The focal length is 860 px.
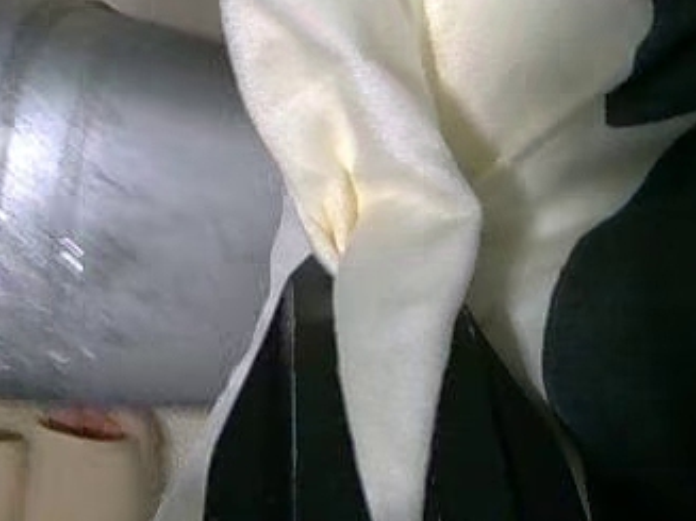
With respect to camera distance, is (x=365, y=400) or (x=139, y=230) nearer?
(x=365, y=400)

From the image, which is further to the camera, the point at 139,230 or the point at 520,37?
the point at 139,230

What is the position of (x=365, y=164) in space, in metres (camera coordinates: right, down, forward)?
(0.001, -0.009, 0.078)

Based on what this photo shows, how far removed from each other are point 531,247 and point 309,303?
3.1 centimetres

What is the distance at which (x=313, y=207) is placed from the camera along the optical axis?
0.263ft

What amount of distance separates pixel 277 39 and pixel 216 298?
0.062 metres

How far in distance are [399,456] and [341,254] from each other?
1.8cm

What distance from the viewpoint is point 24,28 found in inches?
4.48

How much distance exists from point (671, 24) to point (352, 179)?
0.110 ft

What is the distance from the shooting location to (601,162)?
96mm

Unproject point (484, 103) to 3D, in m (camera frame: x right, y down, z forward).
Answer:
(0.015, -0.017, 0.094)

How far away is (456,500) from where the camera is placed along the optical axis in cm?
7.0

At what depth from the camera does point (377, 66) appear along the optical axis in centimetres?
7.9

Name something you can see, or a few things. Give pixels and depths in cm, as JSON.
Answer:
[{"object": "fabric", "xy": [405, 228], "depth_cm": 7.7}]

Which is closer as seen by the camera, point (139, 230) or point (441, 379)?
point (441, 379)

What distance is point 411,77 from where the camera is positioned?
3.13 inches

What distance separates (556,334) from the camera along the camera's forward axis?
0.096 metres

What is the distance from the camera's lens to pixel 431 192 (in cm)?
7.8
